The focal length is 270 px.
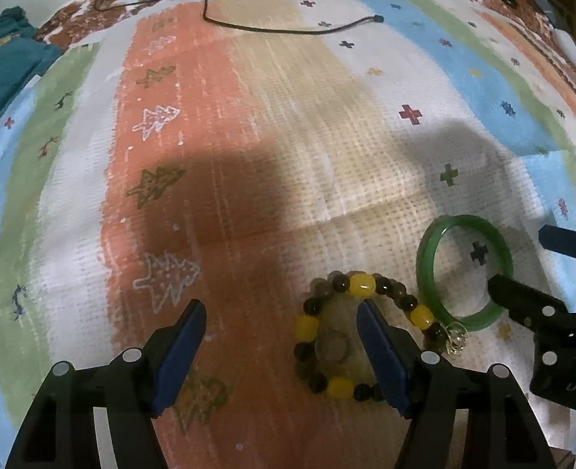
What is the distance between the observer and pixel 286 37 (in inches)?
8.57

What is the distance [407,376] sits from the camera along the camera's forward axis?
2.61 inches

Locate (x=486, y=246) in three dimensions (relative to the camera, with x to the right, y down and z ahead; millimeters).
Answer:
(132, 7, 141)

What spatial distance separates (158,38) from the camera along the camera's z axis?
0.230 meters

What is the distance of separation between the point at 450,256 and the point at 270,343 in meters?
0.116

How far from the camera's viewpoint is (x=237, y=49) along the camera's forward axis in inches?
8.27

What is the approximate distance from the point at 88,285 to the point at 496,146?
12.63 inches

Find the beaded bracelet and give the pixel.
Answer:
[362, 285]

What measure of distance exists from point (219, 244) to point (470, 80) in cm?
29.3

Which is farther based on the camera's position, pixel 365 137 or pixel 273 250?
pixel 365 137

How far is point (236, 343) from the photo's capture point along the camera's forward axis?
0.412 feet

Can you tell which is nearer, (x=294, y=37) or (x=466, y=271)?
(x=466, y=271)

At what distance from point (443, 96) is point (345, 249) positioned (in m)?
0.175

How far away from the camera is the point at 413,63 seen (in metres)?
0.202

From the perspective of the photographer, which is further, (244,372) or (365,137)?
(365,137)

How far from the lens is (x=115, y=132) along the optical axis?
0.177m

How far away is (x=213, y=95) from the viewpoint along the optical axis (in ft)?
0.613

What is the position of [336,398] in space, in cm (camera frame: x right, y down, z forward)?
(2.5, 8.2, 11.5)
